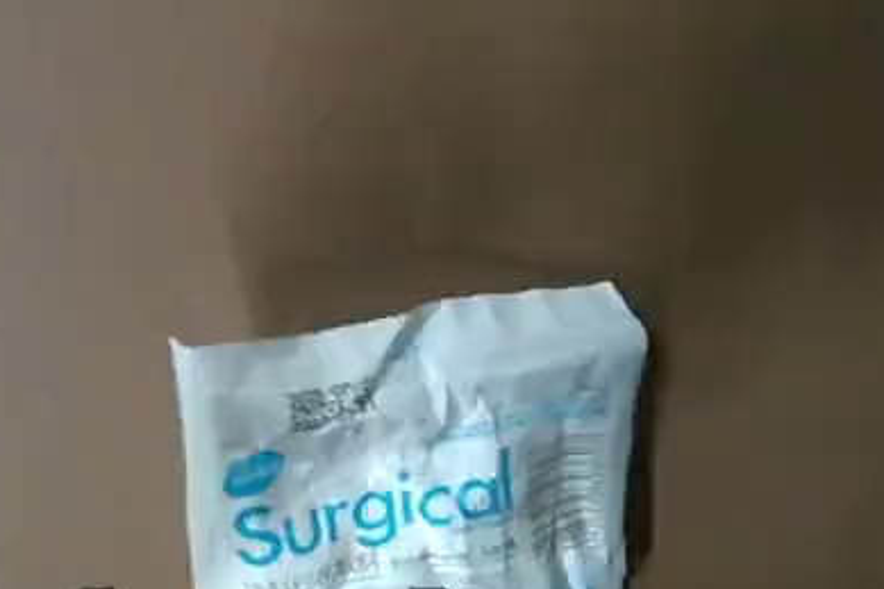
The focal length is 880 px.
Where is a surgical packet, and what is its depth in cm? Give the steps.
Location: (410, 517)
Opposite edges: (188, 558), (626, 507)
Apparent size = sqrt((626 - 188)**2 + (558 - 507)**2) = 441 px
Actual size ~ 8.7 cm
Distance = focal length * actual size / apparent size = 880 * 8.7 / 441 = 17.4 cm
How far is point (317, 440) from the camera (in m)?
0.156
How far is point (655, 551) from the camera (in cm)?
20.7
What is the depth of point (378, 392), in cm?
15.5
